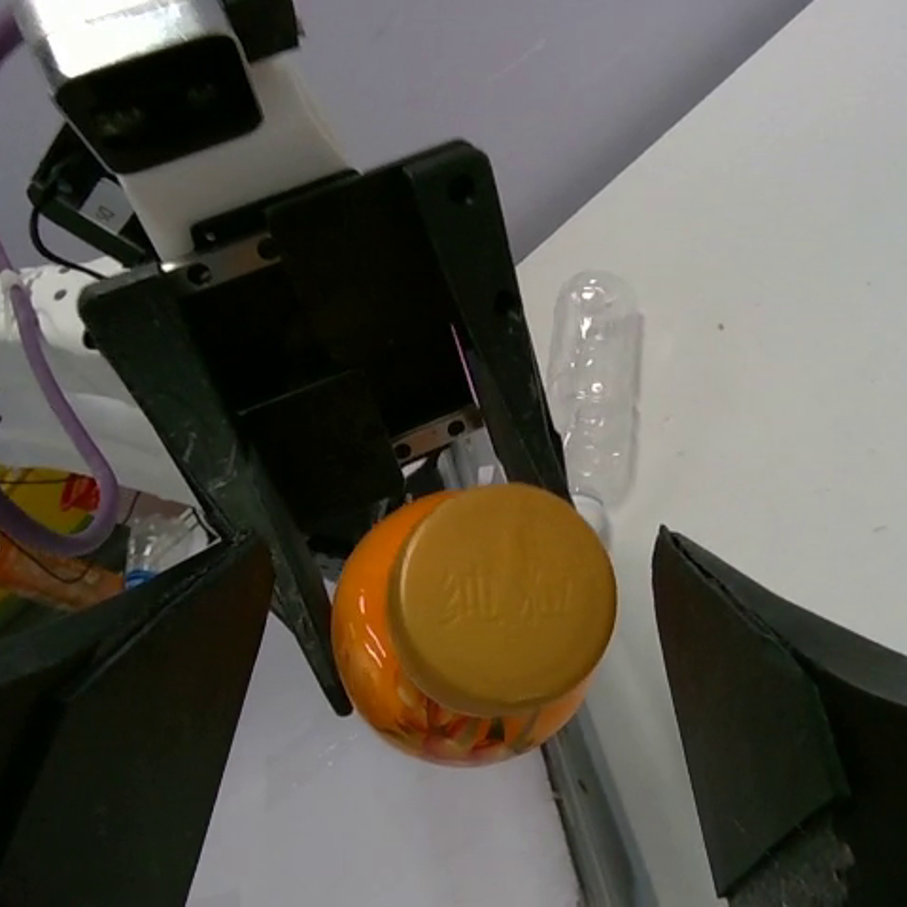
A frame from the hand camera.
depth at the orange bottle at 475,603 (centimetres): 12.3
